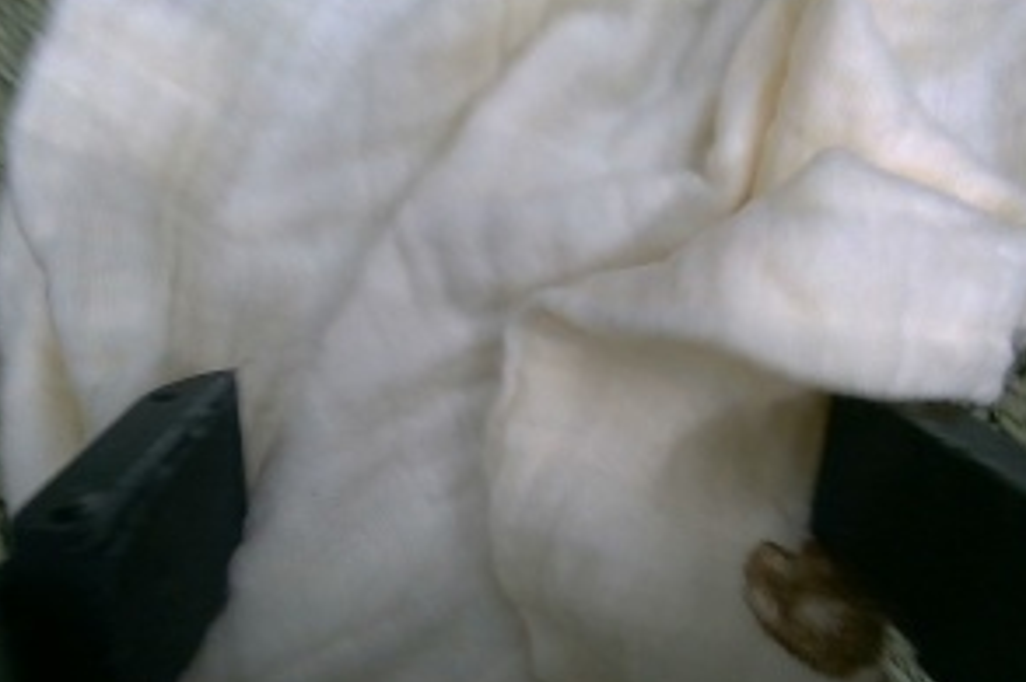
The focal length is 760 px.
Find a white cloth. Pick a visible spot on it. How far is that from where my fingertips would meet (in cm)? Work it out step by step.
Where the fingertips would meet: at (530, 418), depth ≈ 11.4 cm
White cloth: at (562, 201), depth ≈ 9.1 cm
Ahead = object depth − fingertip depth = 9.1 − 11.4 = -2.3 cm
Right of the fingertips ≈ 0.2 cm
Down from the fingertips ≈ -2.7 cm
Total distance = √(ahead² + right² + down²) = √((-2.3)² + 0.2² + (-2.7)²) = 3.6 cm
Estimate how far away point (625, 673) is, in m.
0.087
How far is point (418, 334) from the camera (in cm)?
9.4
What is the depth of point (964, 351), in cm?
7.7
